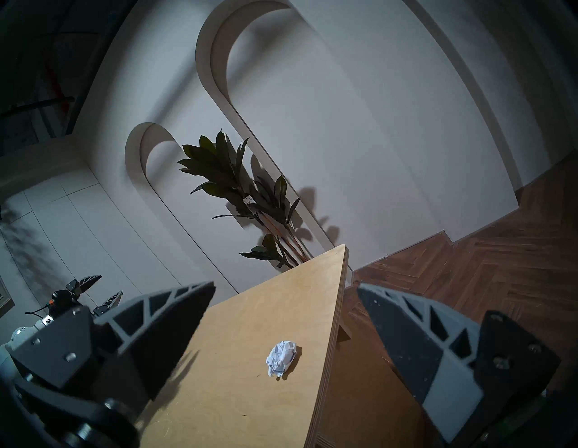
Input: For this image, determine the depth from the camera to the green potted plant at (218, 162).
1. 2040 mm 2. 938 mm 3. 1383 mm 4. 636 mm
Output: 3
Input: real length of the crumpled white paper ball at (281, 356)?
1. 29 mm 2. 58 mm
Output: 2
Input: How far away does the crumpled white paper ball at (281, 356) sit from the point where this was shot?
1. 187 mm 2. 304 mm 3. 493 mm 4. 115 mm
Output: 2
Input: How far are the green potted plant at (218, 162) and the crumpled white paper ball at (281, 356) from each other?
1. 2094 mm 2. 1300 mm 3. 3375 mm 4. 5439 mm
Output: 2
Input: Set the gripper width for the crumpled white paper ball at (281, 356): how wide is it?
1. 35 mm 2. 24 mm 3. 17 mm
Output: 1
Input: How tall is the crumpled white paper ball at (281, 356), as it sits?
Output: 29 mm
